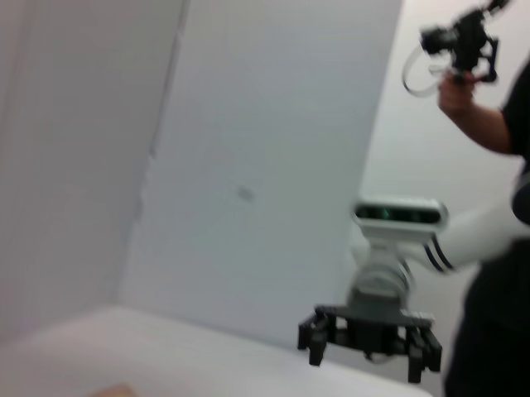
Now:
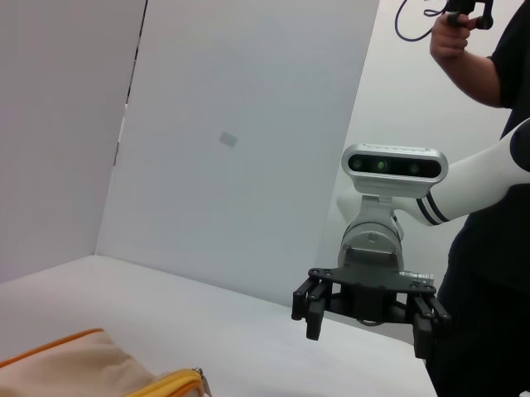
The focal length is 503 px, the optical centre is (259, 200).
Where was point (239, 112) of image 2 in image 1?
[255, 168]
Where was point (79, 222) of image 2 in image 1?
[101, 272]
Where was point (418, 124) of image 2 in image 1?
[432, 175]
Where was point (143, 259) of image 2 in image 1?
[160, 309]
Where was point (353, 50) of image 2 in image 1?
[364, 111]
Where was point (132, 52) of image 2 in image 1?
[155, 112]
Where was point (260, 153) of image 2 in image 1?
[275, 207]
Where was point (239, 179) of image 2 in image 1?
[255, 232]
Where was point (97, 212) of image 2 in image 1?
[117, 262]
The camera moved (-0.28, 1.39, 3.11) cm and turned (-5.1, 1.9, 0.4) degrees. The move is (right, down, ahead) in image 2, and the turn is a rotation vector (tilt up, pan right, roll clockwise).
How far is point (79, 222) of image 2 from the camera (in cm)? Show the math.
Same point in image 1: (101, 272)
Lens distortion: small
With the camera's turn undone = (101, 272) rotated by (5.1, -1.9, -0.4) degrees = (84, 228)
Shift in y = 228 - 222 = 6 px, too small to triangulate
Estimated depth ≈ 87.4 cm
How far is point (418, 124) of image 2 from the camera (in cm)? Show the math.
Same point in image 1: (432, 175)
Lens distortion: small
With the camera's turn undone = (432, 175) rotated by (5.1, -1.9, -0.4) degrees = (415, 129)
Shift in y = 129 - 124 = 5 px, too small to triangulate
Estimated depth ≈ 181.9 cm
